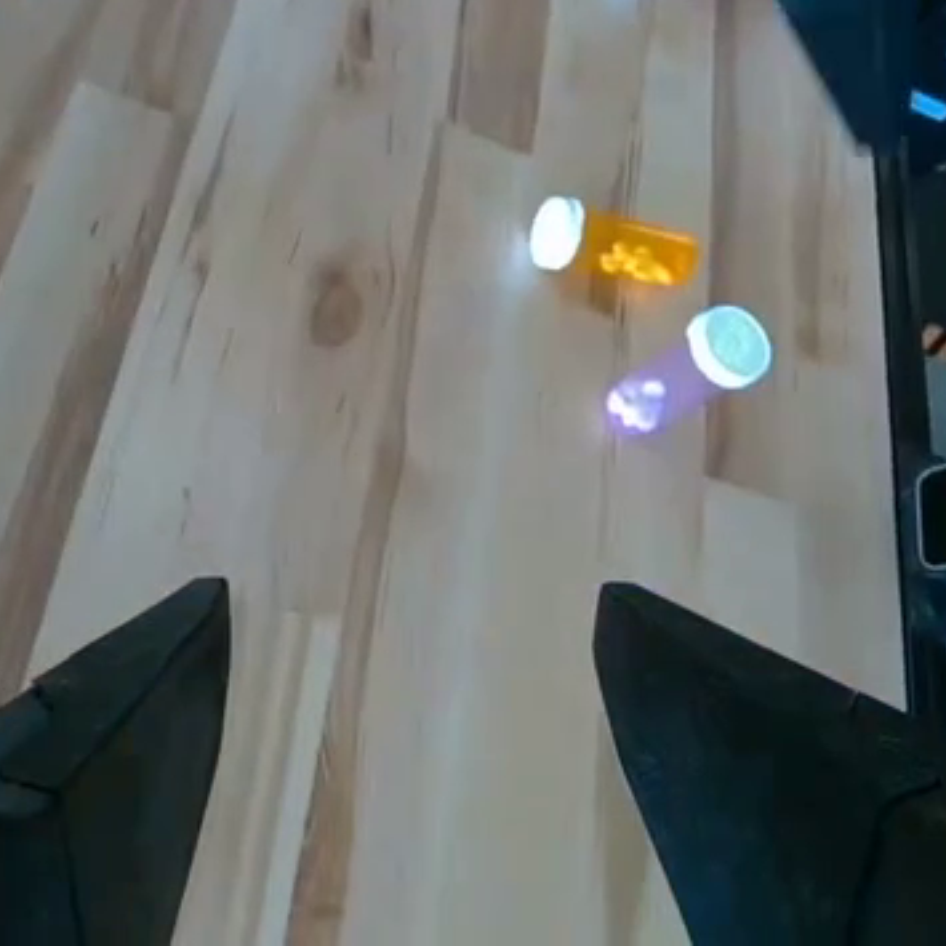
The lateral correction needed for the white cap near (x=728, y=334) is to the right.
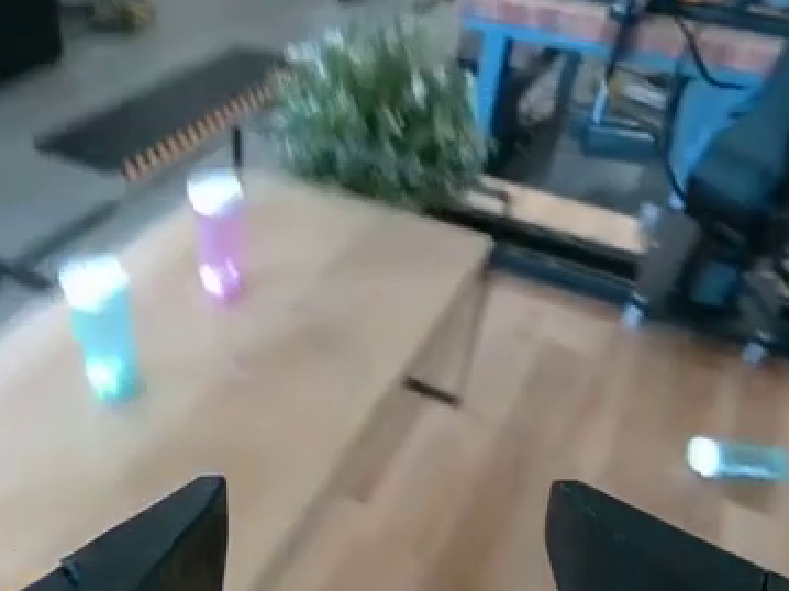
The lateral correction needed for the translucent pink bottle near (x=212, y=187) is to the left.
